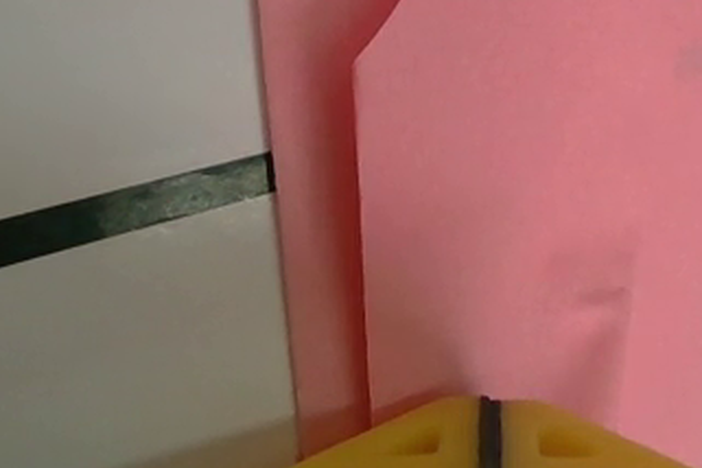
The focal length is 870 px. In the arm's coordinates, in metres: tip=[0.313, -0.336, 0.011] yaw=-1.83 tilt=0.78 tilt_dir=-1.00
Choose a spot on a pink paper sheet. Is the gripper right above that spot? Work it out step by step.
Pink paper sheet: pixel (613, 103)
Spot straight below the gripper: (470, 436)
Gap right in the image ≈ 0.022 m
Gap up in the image ≈ 0.039 m
Image right, in the arm's axes = (cos(yaw), sin(yaw)) = (cos(-1.83), sin(-1.83)) = (-0.256, -0.967)
Image up, in the arm's axes = (-sin(yaw), cos(yaw)) = (0.967, -0.256)
Move = gap right × image right + gap up × image up = 0.022 × (-0.256, -0.967) + 0.039 × (0.967, -0.256) = (0.032, -0.031) m
Target = tip + move = (0.313, -0.336) + (0.032, -0.031) = (0.345, -0.367) m
Length of the move = √(0.032² + (-0.031)²) = 0.045 m
Lined up (within 0.02 m)? 0.045 ≥ 0.02, so no
